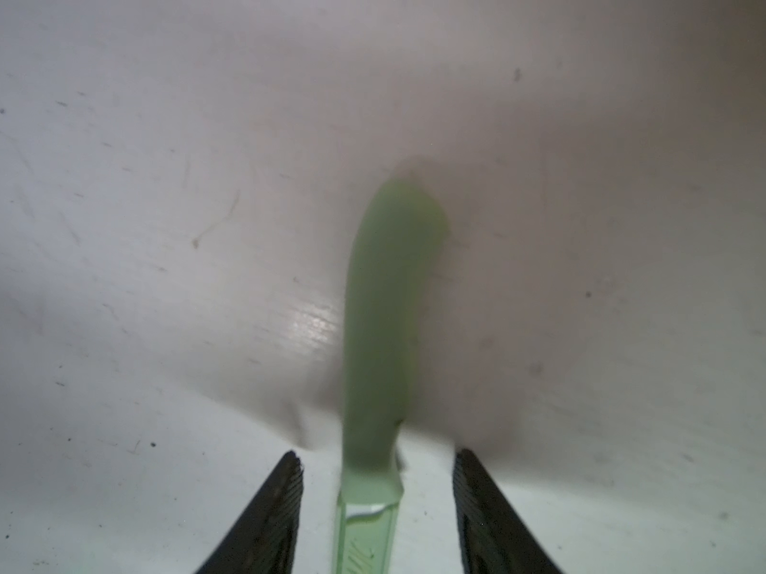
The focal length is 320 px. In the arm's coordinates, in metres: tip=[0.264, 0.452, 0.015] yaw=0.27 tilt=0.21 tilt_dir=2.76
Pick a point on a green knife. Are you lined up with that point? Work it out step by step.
Green knife: at (401, 234)
Going straight down, the gripper lands at: (374, 466)
Offset right in the image: about 0.006 m
Offset up in the image: about 0.065 m
Image right, in the arm's axes = (cos(yaw), sin(yaw)) = (cos(0.27), sin(0.27)) = (0.964, 0.267)
Image up, in the arm's axes = (-sin(yaw), cos(yaw)) = (-0.267, 0.964)
Move = offset right * image right + offset up * image up = 0.006 * (0.964, 0.267) + 0.065 * (-0.267, 0.964) = (-0.012, 0.064) m
Target = tip + move = (0.264, 0.452) + (-0.012, 0.064) = (0.252, 0.516) m
Length of the move = sqrt((-0.012)^2 + 0.064^2) = 0.065 m
Lined up (within 0.02 m)? 0.065 >= 0.02, so no
